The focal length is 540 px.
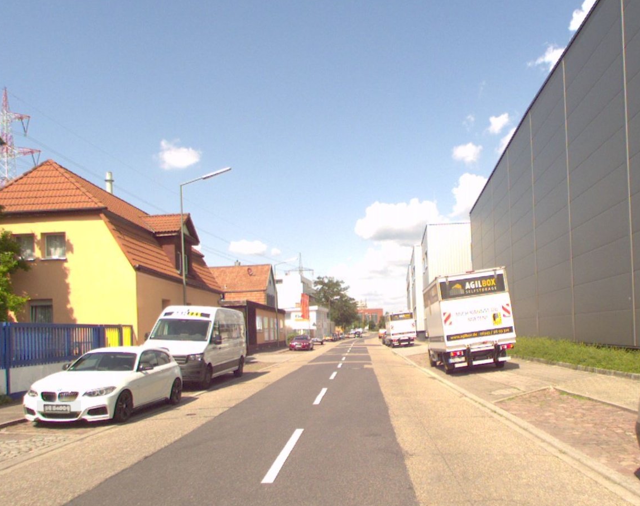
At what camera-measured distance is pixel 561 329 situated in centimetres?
2061

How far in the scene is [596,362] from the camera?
14414mm

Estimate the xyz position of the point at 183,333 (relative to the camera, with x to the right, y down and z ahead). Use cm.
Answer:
(-445, 269, 1791)

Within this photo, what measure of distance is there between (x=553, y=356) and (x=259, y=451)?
14018 millimetres

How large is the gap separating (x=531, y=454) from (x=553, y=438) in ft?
3.54

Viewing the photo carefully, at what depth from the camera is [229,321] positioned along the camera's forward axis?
19089 mm

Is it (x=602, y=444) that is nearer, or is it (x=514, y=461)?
(x=514, y=461)

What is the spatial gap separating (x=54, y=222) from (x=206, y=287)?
935 cm

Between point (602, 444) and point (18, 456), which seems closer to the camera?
point (602, 444)

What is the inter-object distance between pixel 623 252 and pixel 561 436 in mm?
9615

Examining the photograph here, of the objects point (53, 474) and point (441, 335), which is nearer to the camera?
point (53, 474)

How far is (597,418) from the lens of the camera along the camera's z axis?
810 centimetres

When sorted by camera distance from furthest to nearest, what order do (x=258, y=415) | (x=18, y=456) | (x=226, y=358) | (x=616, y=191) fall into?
(x=226, y=358), (x=616, y=191), (x=258, y=415), (x=18, y=456)

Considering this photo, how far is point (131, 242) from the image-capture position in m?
22.2

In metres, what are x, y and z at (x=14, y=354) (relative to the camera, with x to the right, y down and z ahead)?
(-7.54, 2.54, 13.70)

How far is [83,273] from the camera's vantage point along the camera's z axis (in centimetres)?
2029

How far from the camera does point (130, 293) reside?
67.8 ft

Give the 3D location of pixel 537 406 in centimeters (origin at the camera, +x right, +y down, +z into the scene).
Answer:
(420, 293, 990)

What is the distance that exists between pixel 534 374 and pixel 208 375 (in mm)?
9655

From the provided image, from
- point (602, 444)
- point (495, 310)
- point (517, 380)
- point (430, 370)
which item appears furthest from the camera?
point (430, 370)

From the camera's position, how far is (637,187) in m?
14.0

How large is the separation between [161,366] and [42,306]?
36.6ft

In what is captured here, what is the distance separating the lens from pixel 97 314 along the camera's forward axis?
20016 millimetres
